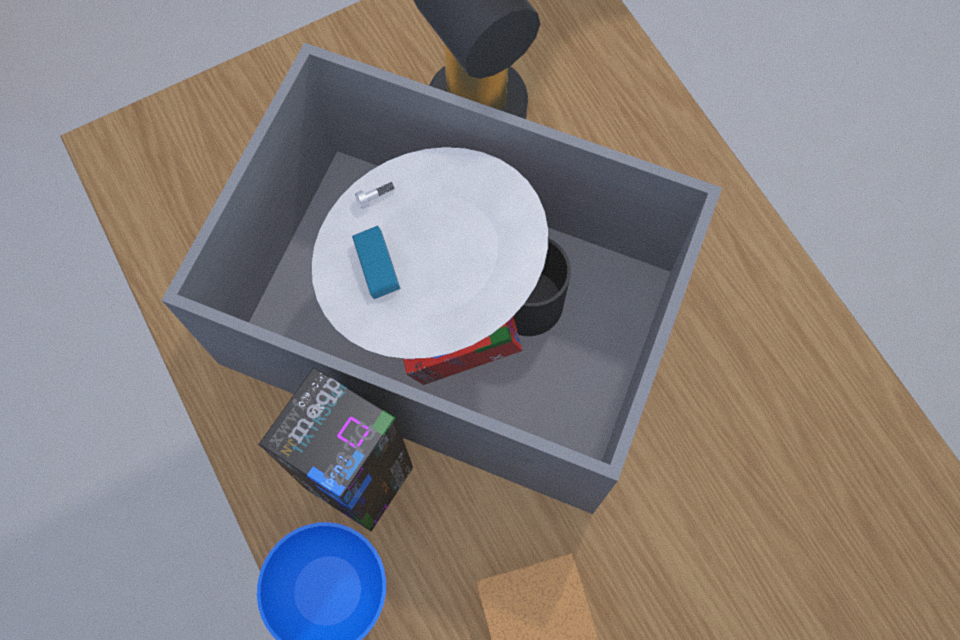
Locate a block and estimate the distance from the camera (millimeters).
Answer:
(376, 262), 790 millimeters

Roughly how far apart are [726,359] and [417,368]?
309mm

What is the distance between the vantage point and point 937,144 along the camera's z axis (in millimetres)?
1950

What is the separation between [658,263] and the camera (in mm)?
923

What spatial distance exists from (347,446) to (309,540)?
188mm

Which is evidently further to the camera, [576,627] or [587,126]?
[587,126]

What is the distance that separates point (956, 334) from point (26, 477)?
1.765 m

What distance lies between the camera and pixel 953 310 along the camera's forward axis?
71.88 inches

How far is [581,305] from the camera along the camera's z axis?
91.8cm

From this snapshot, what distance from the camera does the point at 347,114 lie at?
0.894 m

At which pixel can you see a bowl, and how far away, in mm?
(321, 585), 829 mm

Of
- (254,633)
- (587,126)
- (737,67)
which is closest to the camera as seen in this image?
(587,126)

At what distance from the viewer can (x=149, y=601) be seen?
1648mm

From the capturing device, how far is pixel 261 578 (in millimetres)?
799

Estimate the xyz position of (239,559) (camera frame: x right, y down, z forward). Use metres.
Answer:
(-0.427, 0.425, 1.672)

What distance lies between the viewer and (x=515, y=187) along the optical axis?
31.57 inches

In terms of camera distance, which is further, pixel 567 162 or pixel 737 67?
pixel 737 67

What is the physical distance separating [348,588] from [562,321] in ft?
1.038

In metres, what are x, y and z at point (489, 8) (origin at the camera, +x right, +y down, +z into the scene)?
(0.008, -0.261, 0.789)
